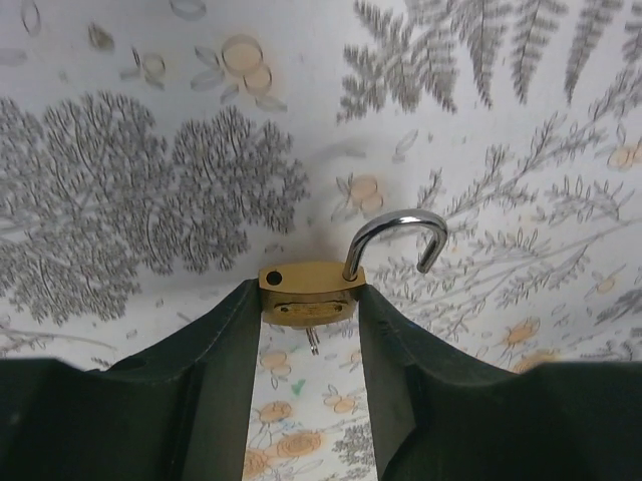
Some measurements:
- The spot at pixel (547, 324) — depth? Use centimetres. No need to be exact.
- Around 21 centimeters
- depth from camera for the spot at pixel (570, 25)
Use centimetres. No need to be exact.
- Around 12 centimeters
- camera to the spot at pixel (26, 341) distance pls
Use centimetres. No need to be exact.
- Around 16 centimeters
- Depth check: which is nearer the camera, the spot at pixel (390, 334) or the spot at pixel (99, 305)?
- The spot at pixel (390, 334)
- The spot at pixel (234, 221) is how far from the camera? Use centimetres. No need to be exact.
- Around 14 centimeters
